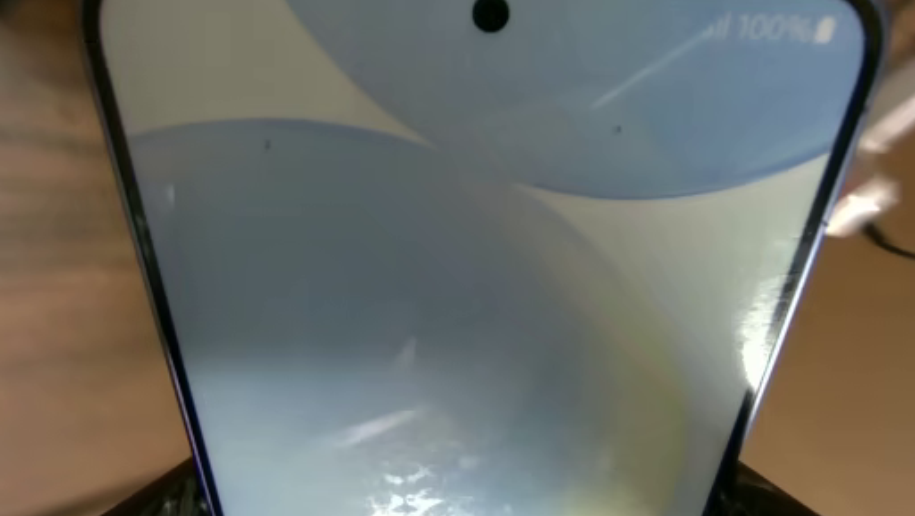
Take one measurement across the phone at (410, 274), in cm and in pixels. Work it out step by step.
Real size ≈ 7.6 cm
Edge pixels: (145, 274), (803, 274)
Size in pixels = 803 - 145 = 658 px
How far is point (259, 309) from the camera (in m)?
0.07
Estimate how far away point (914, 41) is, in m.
0.31
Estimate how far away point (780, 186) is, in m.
0.06
